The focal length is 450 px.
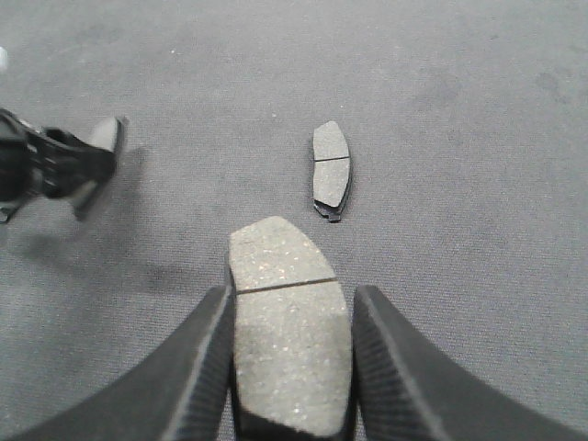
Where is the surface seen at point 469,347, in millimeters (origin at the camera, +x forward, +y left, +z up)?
(330, -126, -101)

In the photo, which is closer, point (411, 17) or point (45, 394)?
point (45, 394)

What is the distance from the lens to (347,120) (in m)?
0.47

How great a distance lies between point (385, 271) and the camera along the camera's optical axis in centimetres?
37.0

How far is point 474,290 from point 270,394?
28.1 cm

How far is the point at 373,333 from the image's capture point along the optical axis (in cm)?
9.8

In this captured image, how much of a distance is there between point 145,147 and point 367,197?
9.45 inches

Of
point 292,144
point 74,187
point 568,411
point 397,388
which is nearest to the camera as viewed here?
point 397,388

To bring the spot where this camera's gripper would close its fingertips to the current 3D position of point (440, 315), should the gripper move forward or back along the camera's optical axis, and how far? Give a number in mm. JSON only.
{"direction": "forward", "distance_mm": 225}

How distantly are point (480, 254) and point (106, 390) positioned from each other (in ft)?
1.13

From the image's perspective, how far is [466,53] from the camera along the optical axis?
0.49 metres

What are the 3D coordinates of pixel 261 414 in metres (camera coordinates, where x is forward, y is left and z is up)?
(0.107, 0.007, -0.048)

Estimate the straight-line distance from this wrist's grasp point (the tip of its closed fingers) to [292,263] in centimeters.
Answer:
3.7

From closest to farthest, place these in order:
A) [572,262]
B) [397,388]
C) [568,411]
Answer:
[397,388] → [568,411] → [572,262]

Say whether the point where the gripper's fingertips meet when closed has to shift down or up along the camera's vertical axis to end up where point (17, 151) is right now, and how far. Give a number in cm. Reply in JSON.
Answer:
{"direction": "up", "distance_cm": 7.2}

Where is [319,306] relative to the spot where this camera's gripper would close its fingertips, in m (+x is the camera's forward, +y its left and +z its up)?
(0.016, -0.008, 0.000)

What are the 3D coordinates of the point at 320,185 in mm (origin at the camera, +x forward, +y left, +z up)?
(410, -24, 20)

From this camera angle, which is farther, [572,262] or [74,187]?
[74,187]

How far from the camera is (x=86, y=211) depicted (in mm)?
440

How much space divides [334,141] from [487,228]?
6.13 inches

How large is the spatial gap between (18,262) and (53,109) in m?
0.20

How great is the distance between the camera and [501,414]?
0.07 meters

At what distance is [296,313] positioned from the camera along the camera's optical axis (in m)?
0.13

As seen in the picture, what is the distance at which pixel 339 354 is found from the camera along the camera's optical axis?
0.12m

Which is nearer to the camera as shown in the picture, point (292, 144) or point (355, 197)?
point (355, 197)

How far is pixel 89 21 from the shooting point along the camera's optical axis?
635mm

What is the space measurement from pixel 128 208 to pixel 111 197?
2.5 cm
